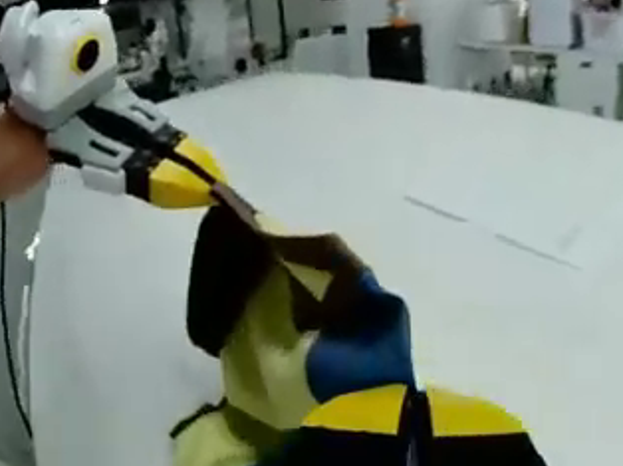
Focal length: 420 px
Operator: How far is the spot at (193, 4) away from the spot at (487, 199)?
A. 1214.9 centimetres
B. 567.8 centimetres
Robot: B
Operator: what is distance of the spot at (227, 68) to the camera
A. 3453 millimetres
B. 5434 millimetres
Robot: B
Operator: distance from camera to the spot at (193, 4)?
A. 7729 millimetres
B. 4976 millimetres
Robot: B
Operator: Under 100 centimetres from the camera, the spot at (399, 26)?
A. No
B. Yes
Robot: A
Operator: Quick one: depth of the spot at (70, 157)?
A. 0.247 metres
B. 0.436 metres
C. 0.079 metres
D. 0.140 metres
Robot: A
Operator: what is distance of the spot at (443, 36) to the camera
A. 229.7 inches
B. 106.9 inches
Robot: B
